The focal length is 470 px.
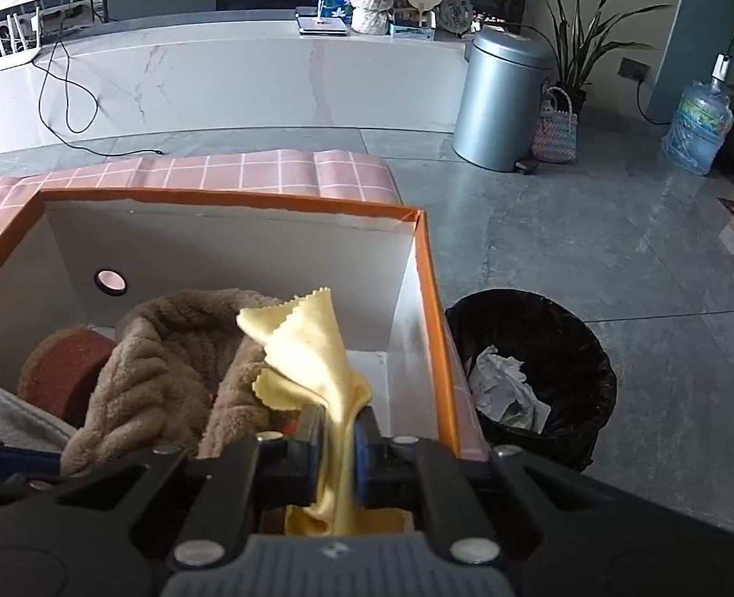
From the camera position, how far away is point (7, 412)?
0.13m

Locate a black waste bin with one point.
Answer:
(534, 322)

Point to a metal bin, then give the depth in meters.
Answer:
[503, 96], 1.213 meters

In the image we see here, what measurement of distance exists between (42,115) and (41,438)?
5.042ft

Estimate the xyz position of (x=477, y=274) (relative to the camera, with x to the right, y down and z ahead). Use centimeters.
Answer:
(25.0, -5.3, 104.2)

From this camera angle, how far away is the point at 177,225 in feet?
0.76

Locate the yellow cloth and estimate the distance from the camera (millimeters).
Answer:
[315, 340], 150 millimeters

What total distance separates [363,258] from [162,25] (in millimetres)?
1522

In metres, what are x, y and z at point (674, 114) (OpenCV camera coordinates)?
(1.491, -0.883, 1.784)

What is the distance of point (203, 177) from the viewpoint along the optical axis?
1.437 ft

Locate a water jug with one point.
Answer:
[697, 127]

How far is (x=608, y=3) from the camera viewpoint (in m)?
1.40

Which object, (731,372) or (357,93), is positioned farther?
(357,93)

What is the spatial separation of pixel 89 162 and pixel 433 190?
102.8cm

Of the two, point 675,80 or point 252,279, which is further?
point 675,80

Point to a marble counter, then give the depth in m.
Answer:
(221, 71), 1.238 m

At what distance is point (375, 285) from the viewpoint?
10.27 inches

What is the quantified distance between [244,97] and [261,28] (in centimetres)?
23.9

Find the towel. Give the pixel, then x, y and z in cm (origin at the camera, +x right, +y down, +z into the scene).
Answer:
(158, 359), at (-7.6, 2.2, 16.1)

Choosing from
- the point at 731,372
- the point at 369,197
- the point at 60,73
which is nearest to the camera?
the point at 369,197

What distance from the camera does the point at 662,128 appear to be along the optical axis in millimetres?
1844

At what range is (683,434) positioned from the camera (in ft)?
2.56

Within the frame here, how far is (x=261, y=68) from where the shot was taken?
1.26m
